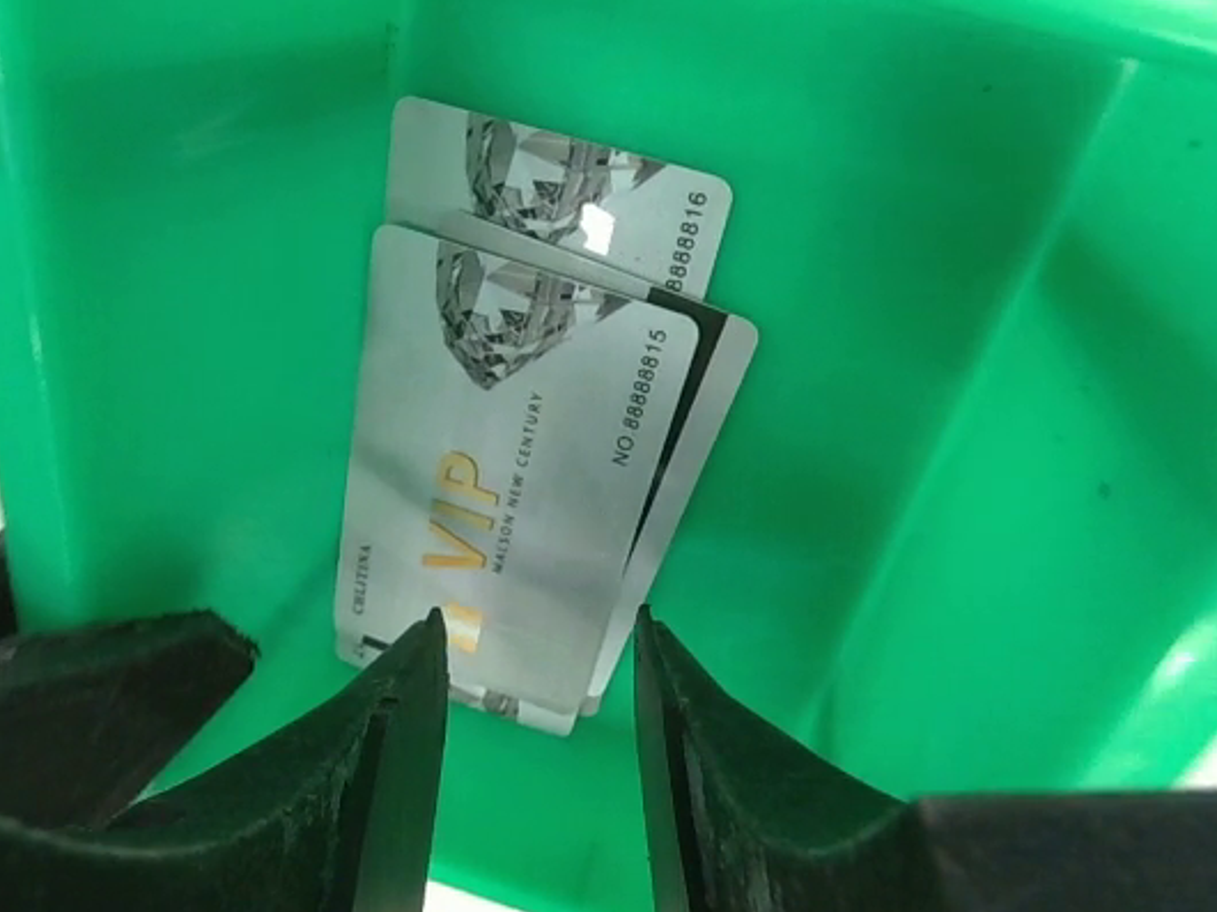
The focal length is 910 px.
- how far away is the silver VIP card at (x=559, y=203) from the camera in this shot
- 5.7 inches
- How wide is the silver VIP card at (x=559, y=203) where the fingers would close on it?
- 0.8 inches
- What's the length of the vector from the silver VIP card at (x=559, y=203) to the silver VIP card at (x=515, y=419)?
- 1.6 inches
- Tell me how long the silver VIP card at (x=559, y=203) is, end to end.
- 2.2 inches
